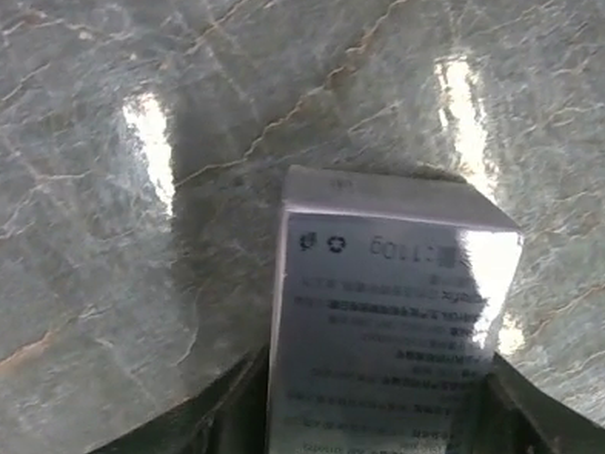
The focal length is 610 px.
farther object (pixel (31, 316) | pixel (402, 196)):
Pixel (31, 316).
measured distance pixel (287, 50) to pixel (31, 316):
3.3 inches.
pixel (474, 168) depth (from camera):
5.5 inches.
Distance (pixel (402, 196), pixel (314, 190)):
0.7 inches.
depth at pixel (314, 190):
4.5 inches.
est. distance pixel (322, 120) to pixel (227, 122):
0.8 inches.
